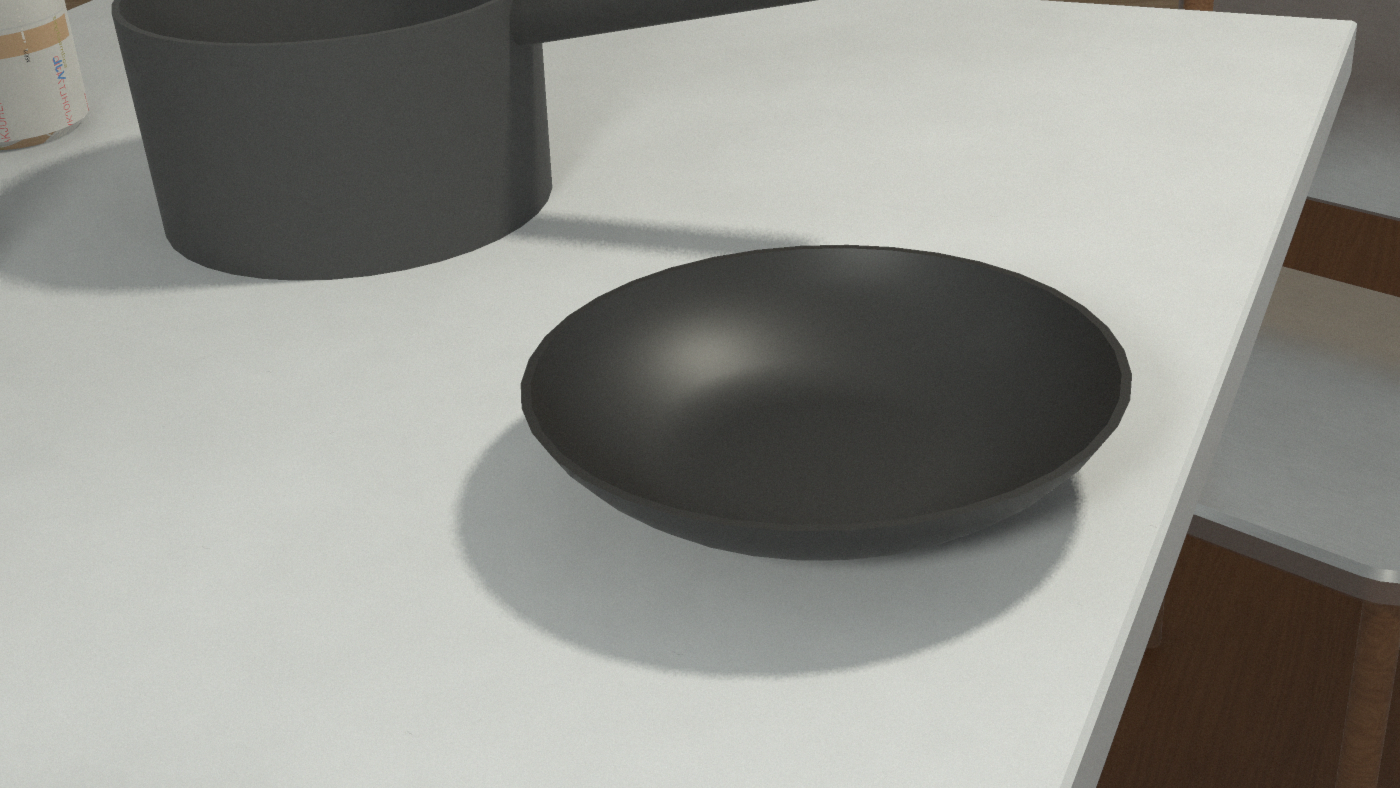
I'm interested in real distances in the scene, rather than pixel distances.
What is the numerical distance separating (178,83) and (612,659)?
323mm

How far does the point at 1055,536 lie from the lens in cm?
50.6

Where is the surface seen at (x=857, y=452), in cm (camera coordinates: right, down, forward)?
(4.8, 1.8, 54.5)

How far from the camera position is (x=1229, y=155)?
2.479 ft

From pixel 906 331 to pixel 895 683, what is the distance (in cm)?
16.9

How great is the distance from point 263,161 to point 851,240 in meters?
0.227

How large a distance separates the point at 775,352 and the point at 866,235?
0.126 metres

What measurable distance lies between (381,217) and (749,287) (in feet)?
0.539

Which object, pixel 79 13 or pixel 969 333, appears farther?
pixel 79 13

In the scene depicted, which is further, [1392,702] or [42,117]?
[1392,702]

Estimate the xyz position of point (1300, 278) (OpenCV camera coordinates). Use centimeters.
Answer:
(54.3, -10.4, 160.5)

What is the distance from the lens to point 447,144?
26.86 inches

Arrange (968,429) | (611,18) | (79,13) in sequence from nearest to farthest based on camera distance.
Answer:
(968,429) < (611,18) < (79,13)

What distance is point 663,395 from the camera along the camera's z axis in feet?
1.876

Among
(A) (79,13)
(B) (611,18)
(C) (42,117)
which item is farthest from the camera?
(A) (79,13)

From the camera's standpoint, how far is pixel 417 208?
0.686 meters

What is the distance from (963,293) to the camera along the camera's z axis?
1.923 feet

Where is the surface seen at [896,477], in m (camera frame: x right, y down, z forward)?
(0.059, 0.025, 0.531)

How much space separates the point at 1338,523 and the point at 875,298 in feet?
2.535

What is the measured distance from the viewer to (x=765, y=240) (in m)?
0.702

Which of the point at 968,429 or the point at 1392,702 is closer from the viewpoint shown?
the point at 968,429

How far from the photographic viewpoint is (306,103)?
0.655 m

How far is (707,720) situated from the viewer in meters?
0.442
